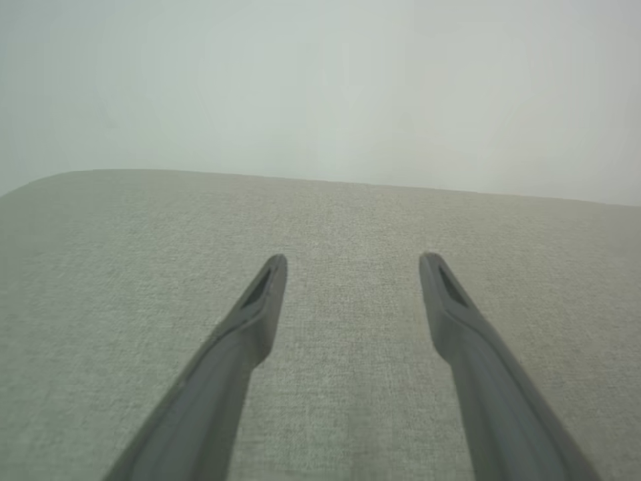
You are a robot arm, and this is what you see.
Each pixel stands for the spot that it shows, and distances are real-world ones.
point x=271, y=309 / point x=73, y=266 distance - 23.2 centimetres
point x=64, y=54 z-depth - 49.9 centimetres
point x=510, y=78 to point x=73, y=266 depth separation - 25.2 centimetres
